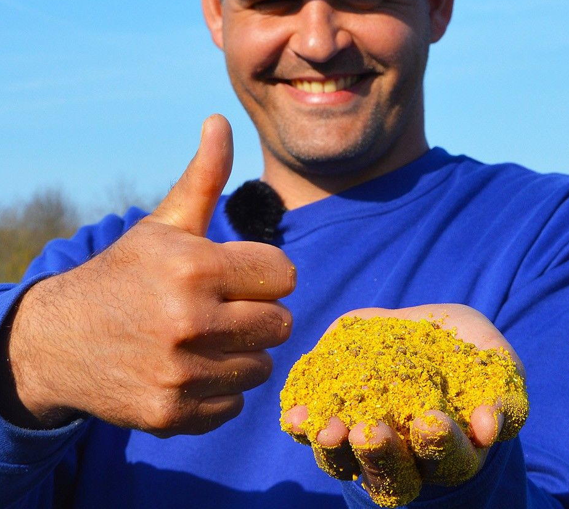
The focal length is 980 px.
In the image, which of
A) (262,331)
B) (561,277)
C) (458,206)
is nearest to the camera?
(262,331)

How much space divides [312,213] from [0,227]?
4479 centimetres

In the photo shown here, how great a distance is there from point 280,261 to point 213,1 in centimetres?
161

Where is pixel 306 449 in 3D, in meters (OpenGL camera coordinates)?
(0.05, -0.42, -2.18)

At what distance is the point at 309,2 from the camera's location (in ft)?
8.28

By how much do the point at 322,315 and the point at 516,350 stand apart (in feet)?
1.58

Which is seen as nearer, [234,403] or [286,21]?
[234,403]

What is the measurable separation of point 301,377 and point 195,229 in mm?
301

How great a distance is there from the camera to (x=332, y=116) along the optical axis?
102 inches

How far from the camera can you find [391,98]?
2.60 metres

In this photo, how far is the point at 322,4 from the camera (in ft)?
8.26

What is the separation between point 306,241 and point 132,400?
1019 mm

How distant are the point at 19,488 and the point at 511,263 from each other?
113 cm

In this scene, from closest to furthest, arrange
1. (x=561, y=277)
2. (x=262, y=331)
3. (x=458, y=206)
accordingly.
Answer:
(x=262, y=331) < (x=561, y=277) < (x=458, y=206)

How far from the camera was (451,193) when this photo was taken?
2.51 m

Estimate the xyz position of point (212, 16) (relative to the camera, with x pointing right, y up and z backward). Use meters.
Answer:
(-0.22, 0.73, -3.00)

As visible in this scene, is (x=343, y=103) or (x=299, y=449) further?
(x=343, y=103)

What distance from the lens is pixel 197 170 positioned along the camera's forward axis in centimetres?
161

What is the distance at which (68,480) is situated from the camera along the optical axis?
97.1 inches

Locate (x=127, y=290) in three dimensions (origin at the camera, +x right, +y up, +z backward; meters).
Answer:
(-0.25, -0.06, -1.56)

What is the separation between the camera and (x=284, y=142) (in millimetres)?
2634

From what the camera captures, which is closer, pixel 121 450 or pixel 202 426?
pixel 202 426

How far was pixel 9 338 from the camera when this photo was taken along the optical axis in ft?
5.66
